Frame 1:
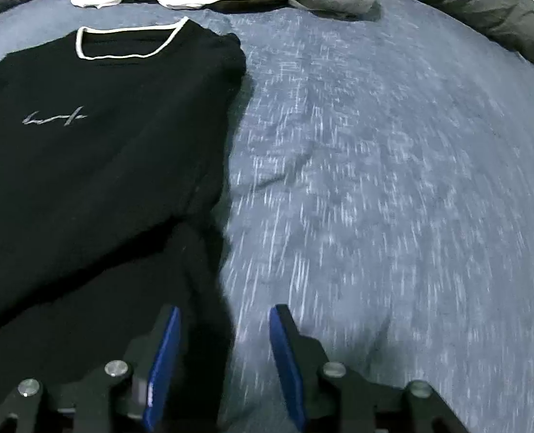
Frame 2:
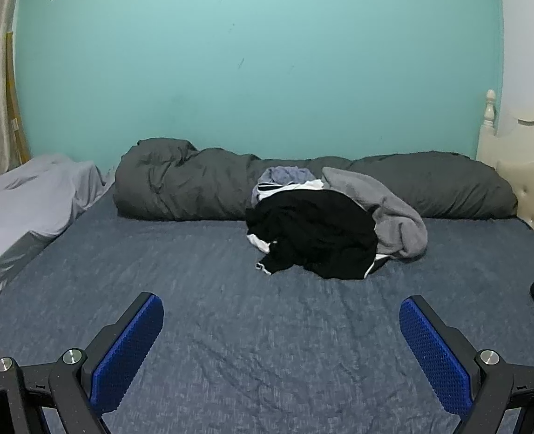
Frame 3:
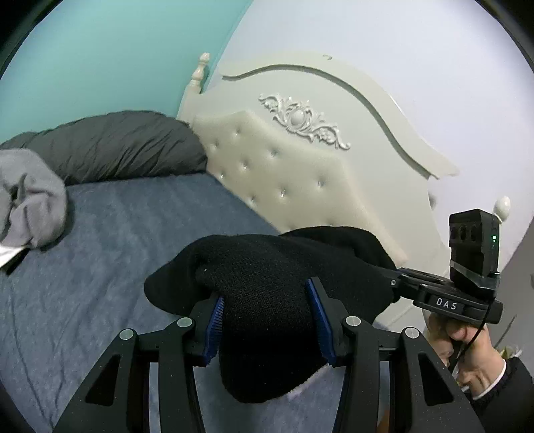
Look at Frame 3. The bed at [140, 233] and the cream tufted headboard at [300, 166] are 52.8 cm apart.
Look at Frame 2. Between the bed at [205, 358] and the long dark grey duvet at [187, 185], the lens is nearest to the bed.
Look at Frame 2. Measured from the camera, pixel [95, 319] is 59.3 cm away.
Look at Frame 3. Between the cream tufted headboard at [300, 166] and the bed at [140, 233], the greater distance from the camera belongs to the cream tufted headboard.
